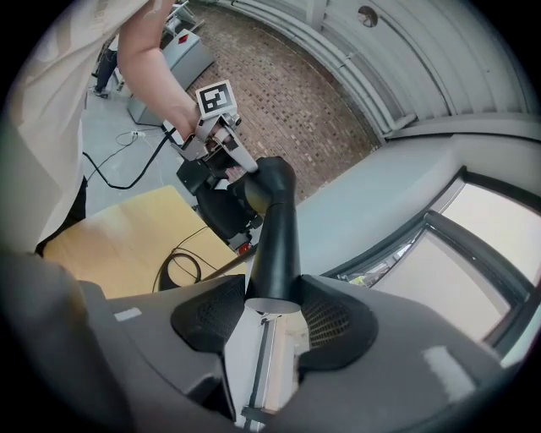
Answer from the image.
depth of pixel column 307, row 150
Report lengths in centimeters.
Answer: 160.9
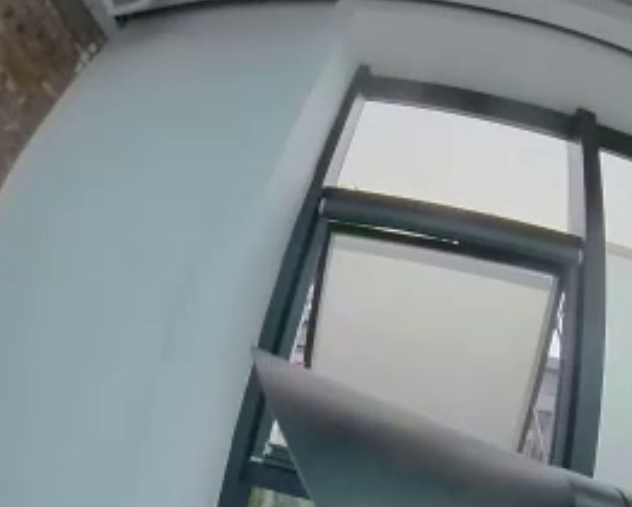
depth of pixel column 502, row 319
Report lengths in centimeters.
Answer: 106.8
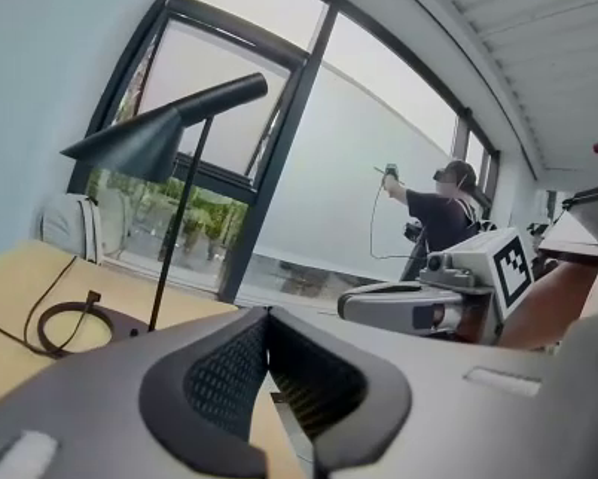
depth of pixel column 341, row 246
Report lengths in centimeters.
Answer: 157.5
